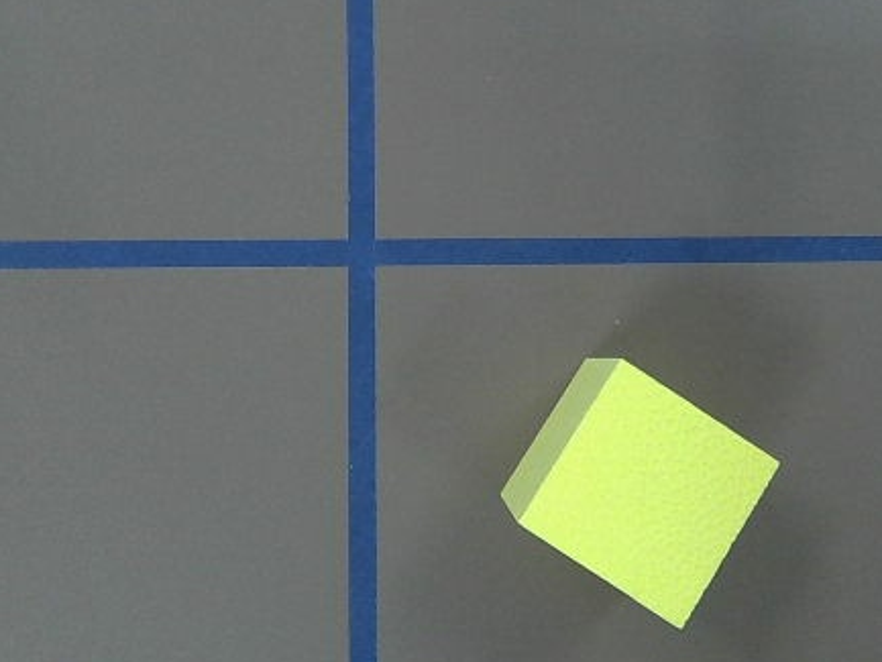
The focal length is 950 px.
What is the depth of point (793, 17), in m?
0.370
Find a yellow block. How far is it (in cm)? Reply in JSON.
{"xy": [634, 481], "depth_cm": 29.2}
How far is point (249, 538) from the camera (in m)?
0.344
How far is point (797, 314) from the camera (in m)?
0.363
